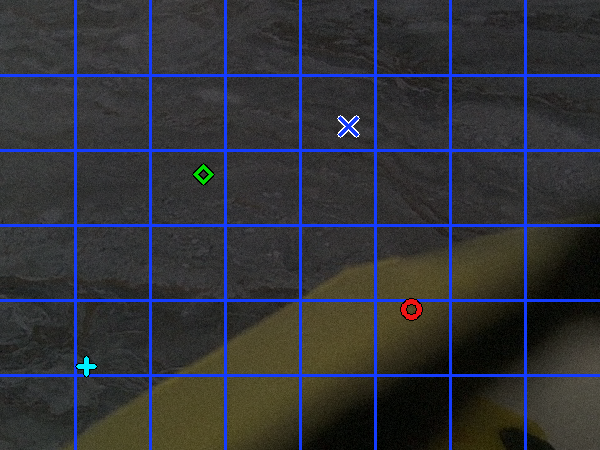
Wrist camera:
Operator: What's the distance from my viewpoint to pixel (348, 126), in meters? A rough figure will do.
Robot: 0.26
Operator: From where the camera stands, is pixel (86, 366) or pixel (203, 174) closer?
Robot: pixel (86, 366)
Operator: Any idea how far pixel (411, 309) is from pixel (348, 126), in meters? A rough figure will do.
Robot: 0.12
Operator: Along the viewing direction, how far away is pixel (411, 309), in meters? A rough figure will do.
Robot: 0.18
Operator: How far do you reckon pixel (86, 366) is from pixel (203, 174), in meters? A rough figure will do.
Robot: 0.10
